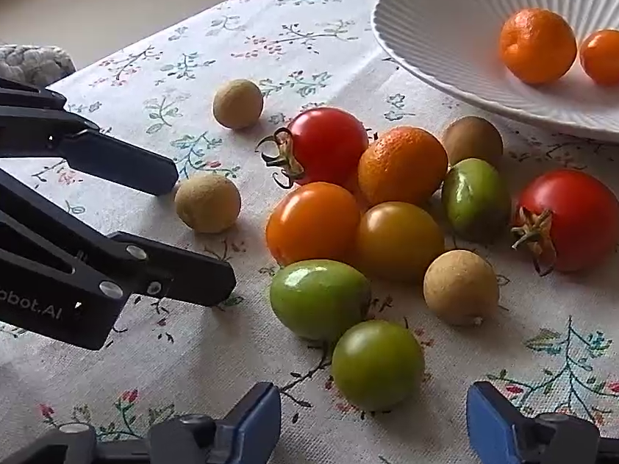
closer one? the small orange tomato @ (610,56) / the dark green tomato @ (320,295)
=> dark green tomato
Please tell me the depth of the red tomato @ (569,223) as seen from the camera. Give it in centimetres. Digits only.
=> 17.8
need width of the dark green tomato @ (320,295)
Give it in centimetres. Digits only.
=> 3.3
